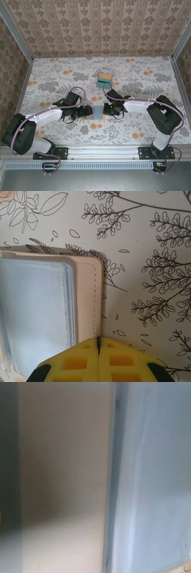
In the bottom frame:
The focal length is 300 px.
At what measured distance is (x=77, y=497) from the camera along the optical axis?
0.385 feet

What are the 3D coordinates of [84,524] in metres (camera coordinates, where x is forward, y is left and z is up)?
(0.123, 0.004, -0.019)

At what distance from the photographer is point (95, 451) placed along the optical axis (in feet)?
0.39

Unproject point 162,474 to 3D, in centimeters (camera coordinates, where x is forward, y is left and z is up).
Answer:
(14.5, -3.0, 0.2)

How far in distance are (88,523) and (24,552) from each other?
3.0 centimetres

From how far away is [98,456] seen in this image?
120mm

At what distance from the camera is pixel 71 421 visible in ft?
0.36

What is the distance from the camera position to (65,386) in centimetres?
10.4

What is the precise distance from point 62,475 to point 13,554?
34 mm

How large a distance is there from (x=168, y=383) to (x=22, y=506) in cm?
8.3

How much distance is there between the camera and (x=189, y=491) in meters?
0.16

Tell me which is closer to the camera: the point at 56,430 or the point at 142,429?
the point at 56,430

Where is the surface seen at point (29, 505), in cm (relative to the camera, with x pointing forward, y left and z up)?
(10.5, 2.4, -1.0)

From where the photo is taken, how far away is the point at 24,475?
0.10 m

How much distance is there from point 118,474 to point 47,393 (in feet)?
0.15

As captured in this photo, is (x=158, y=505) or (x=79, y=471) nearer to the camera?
(x=79, y=471)

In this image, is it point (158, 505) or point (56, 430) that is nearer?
point (56, 430)

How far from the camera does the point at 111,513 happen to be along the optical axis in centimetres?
13.1

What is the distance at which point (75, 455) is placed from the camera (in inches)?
4.44

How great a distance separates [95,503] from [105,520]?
0.01m

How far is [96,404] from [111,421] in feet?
0.03
